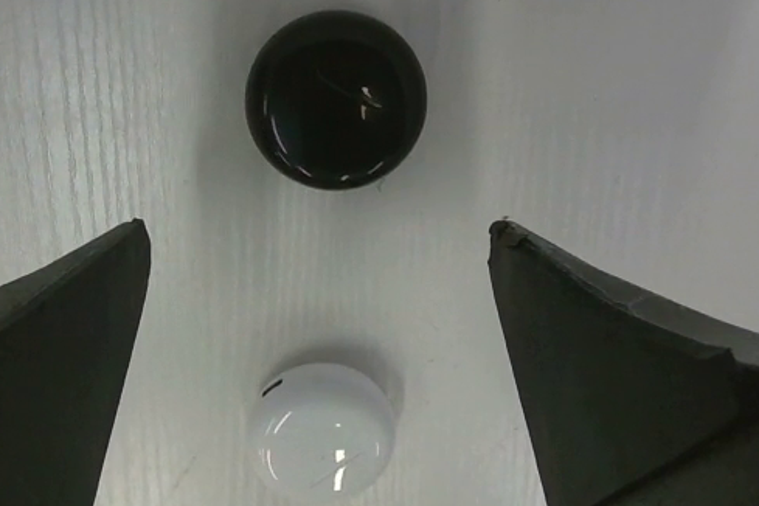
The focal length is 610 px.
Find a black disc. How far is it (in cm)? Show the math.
Position in the image: (337, 84)
Edges: (246, 100), (426, 100)
Size in the image = 426 - 246 = 180 px
Physical size ~ 4.8 cm
Distance from the camera = focal length * physical size / size in the image = 610 * 4.8 / 180 = 16.3 cm
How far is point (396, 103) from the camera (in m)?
0.157
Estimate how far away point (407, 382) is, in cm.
20.9
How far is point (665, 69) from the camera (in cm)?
17.9
